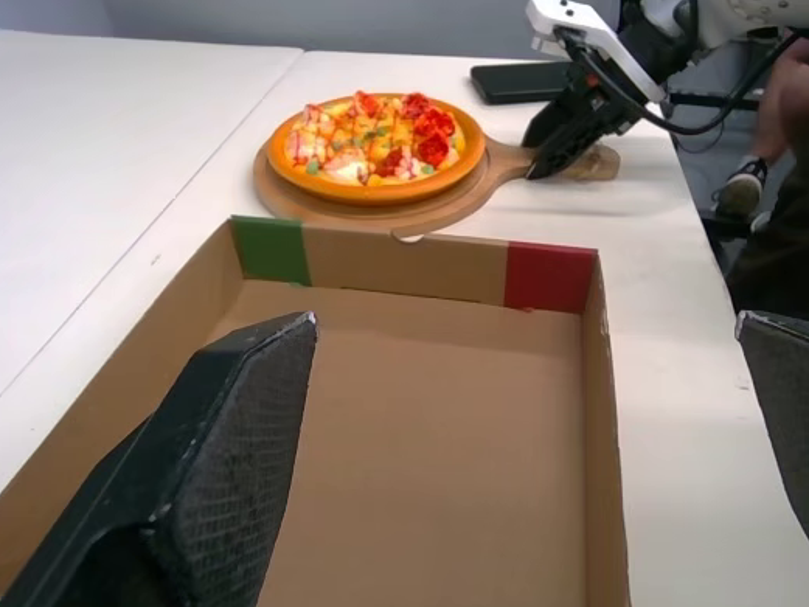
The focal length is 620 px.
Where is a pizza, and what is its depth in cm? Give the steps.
Position in the image: (365, 140)
Edge pixels: (288, 138), (463, 138)
Size in the image = 463 - 288 = 175 px
Real size ≈ 13.4 cm
Distance from the camera = focal length * real size / size in the image = 620 * 13.4 / 175 = 47.5 cm
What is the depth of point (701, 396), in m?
0.316
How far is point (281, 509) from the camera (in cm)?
8.4
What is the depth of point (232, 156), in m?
0.493
